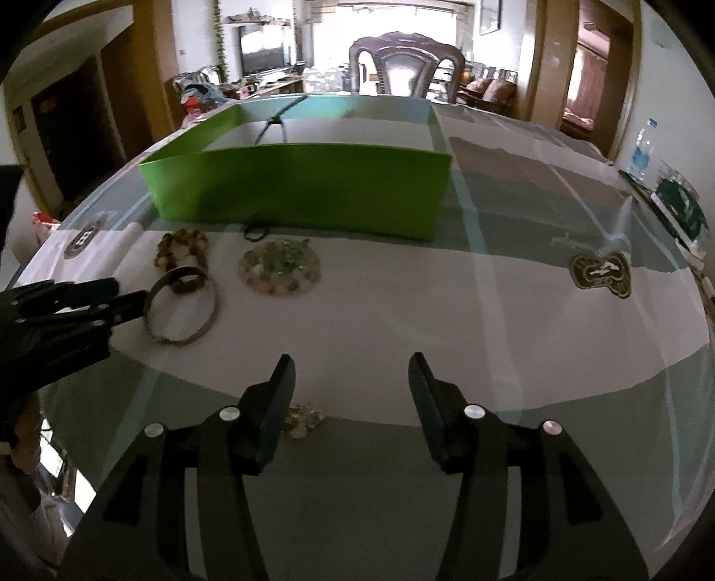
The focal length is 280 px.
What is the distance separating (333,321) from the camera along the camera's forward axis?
0.163 m

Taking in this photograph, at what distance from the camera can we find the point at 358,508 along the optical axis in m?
0.095

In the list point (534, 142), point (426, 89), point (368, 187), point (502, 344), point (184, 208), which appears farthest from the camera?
point (426, 89)

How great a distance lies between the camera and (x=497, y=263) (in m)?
0.194

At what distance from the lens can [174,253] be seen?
0.200 metres

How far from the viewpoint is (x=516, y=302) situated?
169mm

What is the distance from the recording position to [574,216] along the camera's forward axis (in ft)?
0.822

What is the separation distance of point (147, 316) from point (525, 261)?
30.2 centimetres

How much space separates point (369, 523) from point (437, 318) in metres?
0.122

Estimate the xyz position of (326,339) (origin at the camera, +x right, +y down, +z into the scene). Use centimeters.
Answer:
(-1.5, 2.8, 15.5)

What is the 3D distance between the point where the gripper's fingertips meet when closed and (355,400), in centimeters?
1.9

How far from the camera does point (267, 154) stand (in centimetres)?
17.0

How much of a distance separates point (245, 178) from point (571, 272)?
28.8 cm

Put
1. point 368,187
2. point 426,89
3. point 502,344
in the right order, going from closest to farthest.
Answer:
point 502,344 → point 368,187 → point 426,89

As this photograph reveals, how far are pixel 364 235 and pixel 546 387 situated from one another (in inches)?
6.72

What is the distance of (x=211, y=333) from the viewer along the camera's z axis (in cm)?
15.6

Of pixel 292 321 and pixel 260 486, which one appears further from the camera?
pixel 292 321

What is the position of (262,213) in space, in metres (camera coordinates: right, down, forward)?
(-0.075, -0.064, 0.214)

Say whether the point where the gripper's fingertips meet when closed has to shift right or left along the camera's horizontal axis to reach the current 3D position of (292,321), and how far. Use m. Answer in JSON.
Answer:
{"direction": "left", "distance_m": 0.037}

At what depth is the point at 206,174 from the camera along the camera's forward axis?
0.616 feet

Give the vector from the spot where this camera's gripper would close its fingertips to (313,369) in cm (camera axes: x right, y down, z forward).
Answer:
(-2.2, 0.6, 1.4)

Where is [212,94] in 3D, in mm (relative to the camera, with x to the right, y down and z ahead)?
(-1537, -2133, 2143)

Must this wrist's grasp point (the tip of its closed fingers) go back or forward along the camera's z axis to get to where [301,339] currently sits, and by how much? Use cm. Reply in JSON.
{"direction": "forward", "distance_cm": 2.5}

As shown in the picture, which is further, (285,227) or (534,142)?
(534,142)

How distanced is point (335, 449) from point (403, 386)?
0.156ft

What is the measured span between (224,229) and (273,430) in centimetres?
20.1

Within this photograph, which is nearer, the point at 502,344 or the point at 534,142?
the point at 502,344
